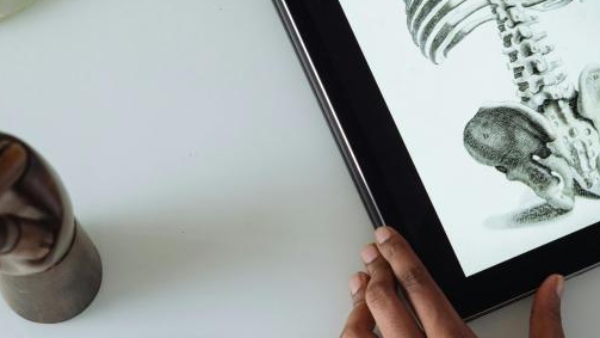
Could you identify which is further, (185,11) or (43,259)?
(185,11)

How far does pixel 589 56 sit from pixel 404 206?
0.15m

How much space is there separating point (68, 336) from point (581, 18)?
1.23 feet

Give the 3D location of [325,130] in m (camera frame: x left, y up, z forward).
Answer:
(-0.02, 0.02, 0.60)

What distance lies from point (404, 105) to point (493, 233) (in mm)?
93

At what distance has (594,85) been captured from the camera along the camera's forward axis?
23.6 inches

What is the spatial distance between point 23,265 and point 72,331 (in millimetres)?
121

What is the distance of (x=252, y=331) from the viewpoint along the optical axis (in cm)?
57

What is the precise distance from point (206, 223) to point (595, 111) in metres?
0.25

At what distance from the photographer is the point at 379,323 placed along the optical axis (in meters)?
0.55

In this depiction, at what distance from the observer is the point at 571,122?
0.59 m

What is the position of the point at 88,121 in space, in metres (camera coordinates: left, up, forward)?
(0.13, 0.03, 0.59)

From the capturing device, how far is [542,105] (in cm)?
59

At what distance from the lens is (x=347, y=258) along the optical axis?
0.59 meters

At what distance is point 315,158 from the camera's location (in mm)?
599

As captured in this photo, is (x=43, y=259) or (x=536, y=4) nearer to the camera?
(x=43, y=259)

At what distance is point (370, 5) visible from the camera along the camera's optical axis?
590 millimetres

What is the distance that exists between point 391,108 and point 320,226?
0.09 metres

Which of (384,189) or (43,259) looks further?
(384,189)

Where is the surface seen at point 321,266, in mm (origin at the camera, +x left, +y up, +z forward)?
(-13, -61, 586)

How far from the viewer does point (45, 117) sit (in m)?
0.59
